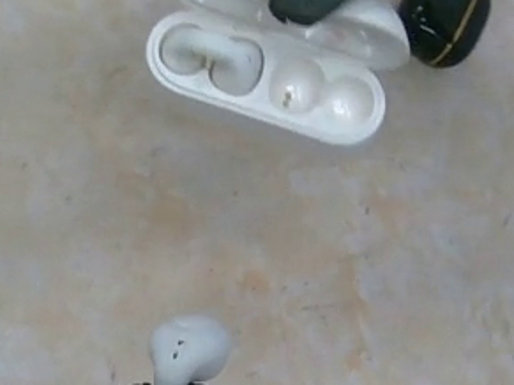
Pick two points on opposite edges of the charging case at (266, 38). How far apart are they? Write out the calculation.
Real size ≈ 5.6 cm
Edges: (179, 10), (376, 74)
Size in pixels = √((376 − 179)² + (74 − 10)²) = 207 px
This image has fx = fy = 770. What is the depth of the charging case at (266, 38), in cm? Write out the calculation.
Depth = focal length × real size ÷ size in pixels = 770 × 5.6 ÷ 207 = 20.8 cm
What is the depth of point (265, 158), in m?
0.355
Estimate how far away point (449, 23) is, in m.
0.375
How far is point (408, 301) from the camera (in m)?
0.371
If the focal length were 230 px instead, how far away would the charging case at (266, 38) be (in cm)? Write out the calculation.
Depth = focal length × real size ÷ size in pixels = 230 × 5.6 ÷ 207 = 6.2 cm
